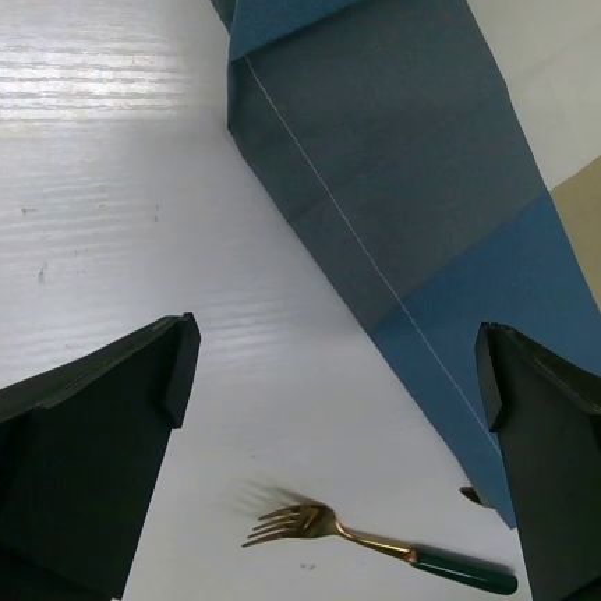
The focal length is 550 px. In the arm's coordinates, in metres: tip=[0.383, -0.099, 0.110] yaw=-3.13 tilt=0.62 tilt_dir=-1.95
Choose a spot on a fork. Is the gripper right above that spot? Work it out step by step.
Fork: at (304, 520)
Going straight down, the gripper lands at: (285, 245)
Error right in the picture ≈ 0.006 m
Error up in the picture ≈ -0.155 m
Picture right, in the arm's axes = (cos(yaw), sin(yaw)) = (cos(-3.13), sin(-3.13)) = (-1.000, -0.012)
Picture up, in the arm's axes = (-sin(yaw), cos(yaw)) = (0.012, -1.000)
Move = error right × picture right + error up × picture up = 0.006 × (-1.000, -0.012) + (-0.155) × (0.012, -1.000) = (-0.008, 0.155) m
Goal = tip + move = (0.383, -0.099) + (-0.008, 0.155) = (0.375, 0.056) m
Length of the move = √((-0.008)² + 0.155²) = 0.155 m
Lined up (within 0.02 m)? 0.155 ≥ 0.02, so no
